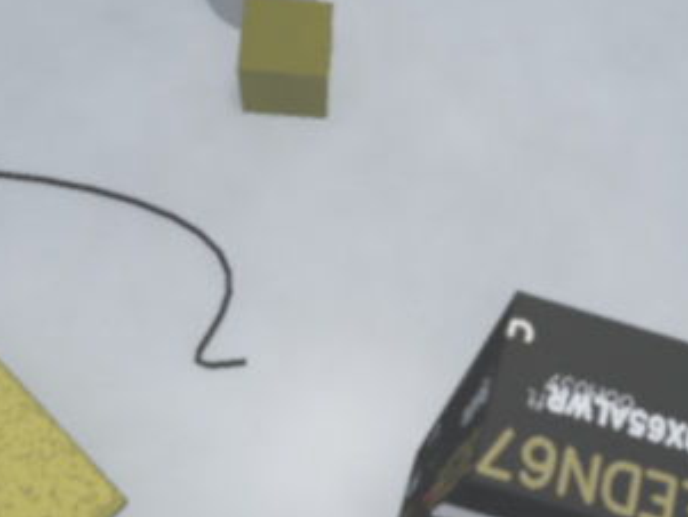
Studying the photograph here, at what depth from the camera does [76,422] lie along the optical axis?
52.6 centimetres

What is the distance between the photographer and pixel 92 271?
1.825 feet

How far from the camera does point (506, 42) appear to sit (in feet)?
2.037

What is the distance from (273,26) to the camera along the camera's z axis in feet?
1.827

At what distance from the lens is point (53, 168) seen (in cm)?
57.8
